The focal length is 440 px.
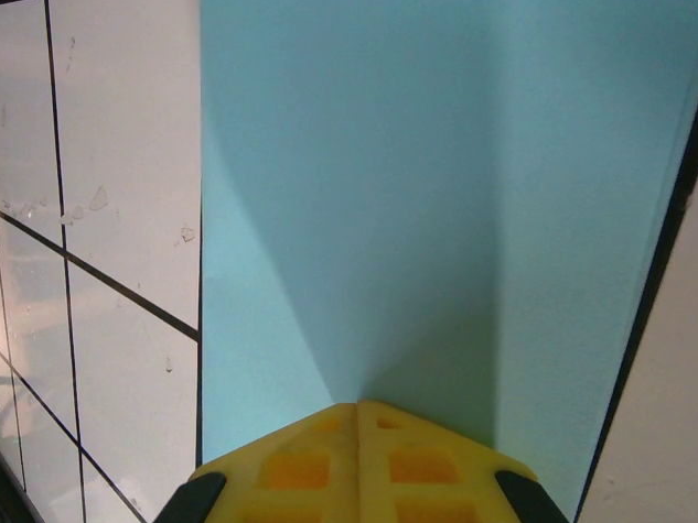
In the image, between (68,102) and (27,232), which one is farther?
(27,232)

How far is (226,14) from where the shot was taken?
0.101 meters

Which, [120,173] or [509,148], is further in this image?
[120,173]

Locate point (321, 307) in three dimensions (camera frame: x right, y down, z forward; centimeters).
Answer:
(-0.6, 1.0, 9.7)

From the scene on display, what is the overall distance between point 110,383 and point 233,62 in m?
0.141

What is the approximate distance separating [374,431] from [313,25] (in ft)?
0.257

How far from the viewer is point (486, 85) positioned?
0.068 meters

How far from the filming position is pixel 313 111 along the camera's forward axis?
0.090m

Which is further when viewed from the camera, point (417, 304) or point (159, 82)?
point (159, 82)

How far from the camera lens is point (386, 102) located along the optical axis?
0.079m

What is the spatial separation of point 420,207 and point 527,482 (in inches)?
1.82

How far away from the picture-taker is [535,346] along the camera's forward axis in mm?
69

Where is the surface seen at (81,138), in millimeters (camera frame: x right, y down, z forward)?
(-98, -45, 158)

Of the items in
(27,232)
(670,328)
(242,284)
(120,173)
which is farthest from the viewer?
(27,232)

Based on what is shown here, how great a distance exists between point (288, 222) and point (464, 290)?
44mm

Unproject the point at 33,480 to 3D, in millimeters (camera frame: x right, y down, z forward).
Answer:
(-205, 142, 278)

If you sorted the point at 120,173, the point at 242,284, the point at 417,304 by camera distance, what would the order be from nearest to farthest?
1. the point at 417,304
2. the point at 242,284
3. the point at 120,173

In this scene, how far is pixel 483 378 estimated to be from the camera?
0.076 m

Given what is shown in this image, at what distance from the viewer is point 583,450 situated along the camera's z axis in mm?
67

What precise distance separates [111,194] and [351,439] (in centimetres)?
12.5

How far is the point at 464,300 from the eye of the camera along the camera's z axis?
2.98 inches

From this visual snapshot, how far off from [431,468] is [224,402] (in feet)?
0.247

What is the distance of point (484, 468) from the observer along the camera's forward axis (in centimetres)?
6.4
